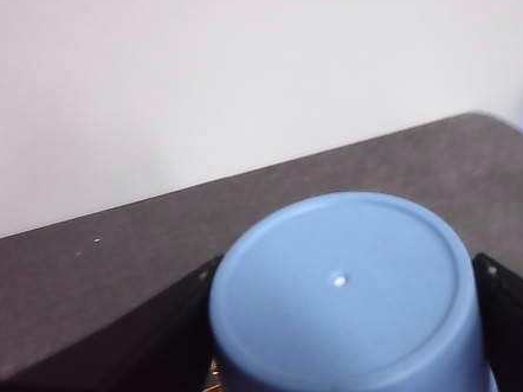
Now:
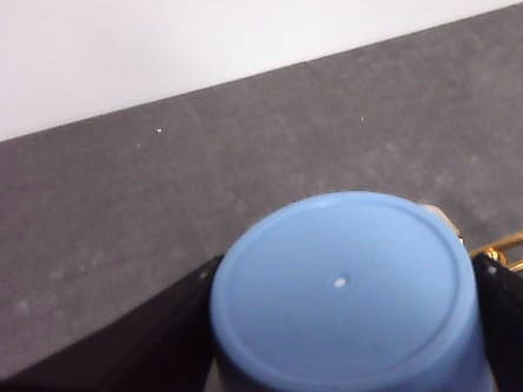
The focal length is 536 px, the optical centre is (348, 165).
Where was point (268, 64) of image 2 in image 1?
[194, 180]
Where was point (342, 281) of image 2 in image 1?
moved
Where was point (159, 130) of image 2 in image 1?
[96, 240]
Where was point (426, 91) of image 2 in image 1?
hidden
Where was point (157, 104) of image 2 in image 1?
[95, 216]
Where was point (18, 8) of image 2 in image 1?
out of view
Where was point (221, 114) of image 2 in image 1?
[152, 224]
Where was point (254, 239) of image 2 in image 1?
moved
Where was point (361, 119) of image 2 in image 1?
hidden
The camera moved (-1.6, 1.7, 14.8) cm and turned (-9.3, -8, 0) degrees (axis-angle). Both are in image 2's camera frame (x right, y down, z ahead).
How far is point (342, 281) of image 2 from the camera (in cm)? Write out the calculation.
Match in image 1: it moved, so can't triangulate
Depth ≈ 10.8 cm
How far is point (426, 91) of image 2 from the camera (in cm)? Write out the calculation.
Match in image 1: hidden, so can't triangulate
Depth ≈ 65.2 cm
